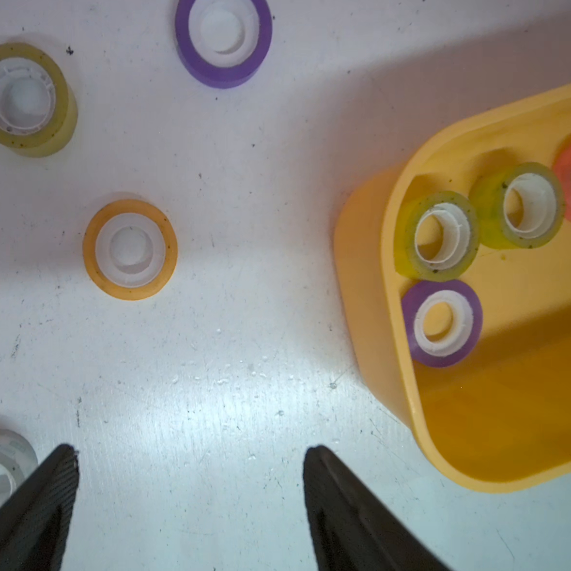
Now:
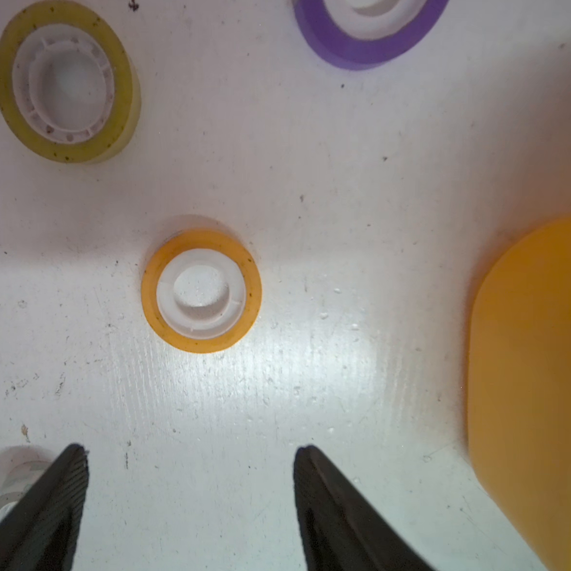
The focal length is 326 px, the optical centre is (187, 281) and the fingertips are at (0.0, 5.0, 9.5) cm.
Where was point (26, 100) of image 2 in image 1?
out of view
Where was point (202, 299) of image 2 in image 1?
[132, 253]
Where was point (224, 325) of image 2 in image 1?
[151, 274]
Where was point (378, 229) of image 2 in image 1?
[258, 195]
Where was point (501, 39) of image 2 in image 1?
[311, 67]
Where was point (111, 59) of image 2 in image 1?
[53, 79]
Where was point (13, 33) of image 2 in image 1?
out of view
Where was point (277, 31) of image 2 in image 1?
[168, 66]
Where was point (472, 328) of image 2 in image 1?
[337, 263]
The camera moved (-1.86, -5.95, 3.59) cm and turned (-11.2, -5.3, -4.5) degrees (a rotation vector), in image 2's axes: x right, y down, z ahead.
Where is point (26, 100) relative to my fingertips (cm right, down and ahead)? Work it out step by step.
In image 1: out of view, so can't triangulate
Depth by eye: about 11.9 cm
Right of the camera: about -5.9 cm
Down from the camera: about -6.2 cm
Offset = (right, down, depth) - fingertips = (-5.9, -6.2, 11.9) - (0.0, 5.0, 9.5) = (-5.9, -11.2, 2.4) cm
Between the fingers? no
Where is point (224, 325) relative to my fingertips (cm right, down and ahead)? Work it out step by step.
In image 1: (151, 274)
Lens distortion: small
Without the rotation = (151, 274) rotated by (11.2, 5.3, 4.5) degrees = (184, 208)
Parallax in y = 208 - 325 = -117 px
Pixels from centre = 208 - 281 = -73 px
Depth = (focal length * move down - pixels from centre * move ahead) / parallax = (326 * (-5.95) - (-73) * 3.59) / (-117) = (-1939.7 - (-262.07)) / (-117) = -1677.63 / (-117) = 14.3 cm
Right of the camera = (x - centre x) * depth / focal length = (224 - 187) * 14.3 / 326 = 1.6 cm
Down from the camera = (y - centre y) * depth / focal length = (325 - 281) * 14.3 / 326 = 1.9 cm
Offset = (right, down, depth) - fingertips = (1.6, 1.9, 14.3) - (0.0, 5.0, 9.5) = (1.6, -3.1, 4.8) cm
Between the fingers? no
